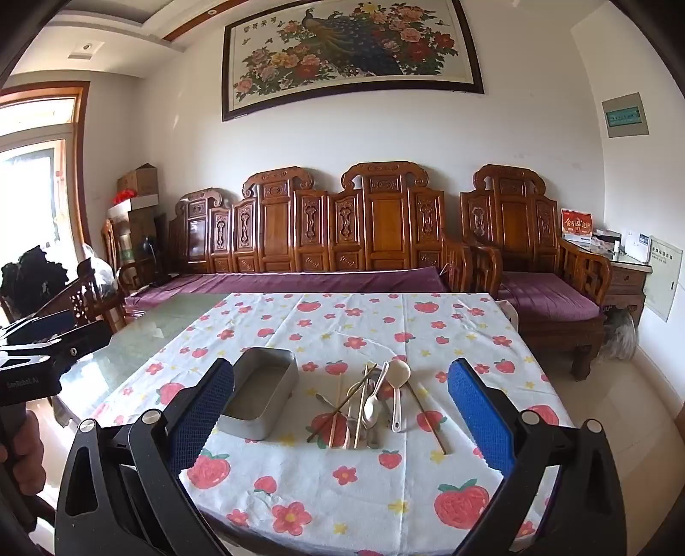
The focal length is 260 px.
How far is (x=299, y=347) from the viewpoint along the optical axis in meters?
0.651

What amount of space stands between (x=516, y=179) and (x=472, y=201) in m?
0.359

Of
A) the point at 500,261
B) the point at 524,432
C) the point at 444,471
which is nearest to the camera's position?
the point at 524,432

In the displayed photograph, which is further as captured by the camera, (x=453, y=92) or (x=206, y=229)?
(x=206, y=229)

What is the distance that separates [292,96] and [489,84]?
1319mm

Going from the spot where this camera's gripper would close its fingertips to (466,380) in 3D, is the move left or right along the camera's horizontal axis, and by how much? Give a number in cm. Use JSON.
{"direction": "right", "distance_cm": 5.1}

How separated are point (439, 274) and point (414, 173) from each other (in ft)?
2.014

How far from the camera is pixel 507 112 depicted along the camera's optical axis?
115.4cm

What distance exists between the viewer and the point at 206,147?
1.643 m

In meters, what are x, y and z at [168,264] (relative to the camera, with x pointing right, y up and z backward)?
(-1.461, 0.206, -1.891)

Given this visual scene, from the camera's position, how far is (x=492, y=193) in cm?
133.1

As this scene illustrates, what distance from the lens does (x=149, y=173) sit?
1.719 meters

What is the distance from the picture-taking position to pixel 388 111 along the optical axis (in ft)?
4.425

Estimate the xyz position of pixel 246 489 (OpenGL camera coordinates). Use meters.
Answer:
(-0.139, -0.297, -0.286)

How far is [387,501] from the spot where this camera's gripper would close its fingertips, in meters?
0.294

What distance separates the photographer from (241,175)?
5.496 feet

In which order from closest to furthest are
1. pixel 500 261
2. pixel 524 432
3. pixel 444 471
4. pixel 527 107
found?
pixel 524 432 < pixel 444 471 < pixel 500 261 < pixel 527 107

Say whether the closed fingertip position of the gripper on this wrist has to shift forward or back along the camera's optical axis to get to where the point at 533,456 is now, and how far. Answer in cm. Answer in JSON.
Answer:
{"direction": "back", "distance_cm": 8.3}

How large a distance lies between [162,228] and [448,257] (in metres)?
2.247

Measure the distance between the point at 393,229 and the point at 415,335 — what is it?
0.973m

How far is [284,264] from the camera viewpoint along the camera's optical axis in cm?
168.3

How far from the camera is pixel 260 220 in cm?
168.5

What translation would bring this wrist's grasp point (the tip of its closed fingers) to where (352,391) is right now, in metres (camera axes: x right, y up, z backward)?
(0.021, -0.165, -0.358)

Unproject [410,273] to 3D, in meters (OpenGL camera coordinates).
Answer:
(0.384, 0.084, -1.419)

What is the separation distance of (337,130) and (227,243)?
1086 mm

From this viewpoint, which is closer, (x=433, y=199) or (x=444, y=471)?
(x=444, y=471)

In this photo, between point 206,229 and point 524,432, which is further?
point 206,229
